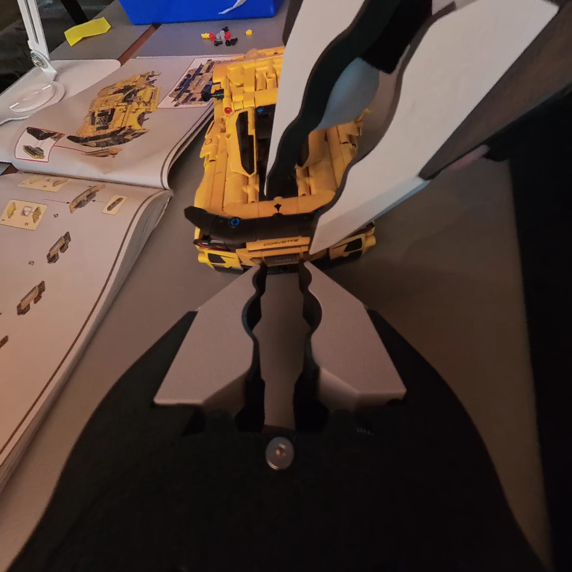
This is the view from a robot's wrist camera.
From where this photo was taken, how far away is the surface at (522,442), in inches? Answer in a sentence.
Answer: From where the picture was taken, the surface at (522,442) is about 4.9 inches away.
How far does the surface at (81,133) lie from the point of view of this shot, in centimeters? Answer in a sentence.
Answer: The range from the camera to the surface at (81,133) is 25.8 centimeters.
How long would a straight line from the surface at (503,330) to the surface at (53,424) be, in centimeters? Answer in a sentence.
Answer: A string stretched from the surface at (503,330) to the surface at (53,424) would measure 29.0 centimeters.
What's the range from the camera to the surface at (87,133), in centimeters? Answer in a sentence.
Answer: Relative to the camera, the surface at (87,133) sits at a depth of 25.9 centimeters.
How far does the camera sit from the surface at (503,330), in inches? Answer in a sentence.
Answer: The surface at (503,330) is at a depth of 5.8 inches.
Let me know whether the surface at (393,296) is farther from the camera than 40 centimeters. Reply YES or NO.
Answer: NO
